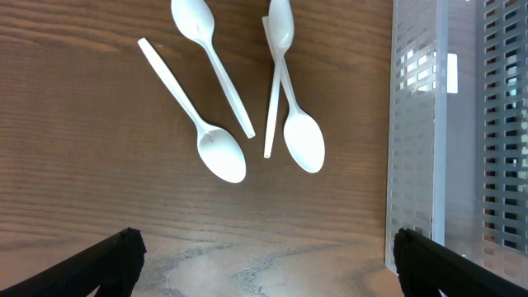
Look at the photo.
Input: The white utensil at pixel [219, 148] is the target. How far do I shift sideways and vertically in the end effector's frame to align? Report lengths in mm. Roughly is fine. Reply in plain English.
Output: To line the gripper up with the white utensil at pixel [219, 148] in its own frame, it should move 44 millimeters left and 40 millimeters down.
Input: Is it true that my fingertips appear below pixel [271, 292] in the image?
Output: No.
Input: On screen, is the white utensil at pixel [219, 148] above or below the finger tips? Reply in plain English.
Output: In the camera image, the white utensil at pixel [219, 148] is above the finger tips.
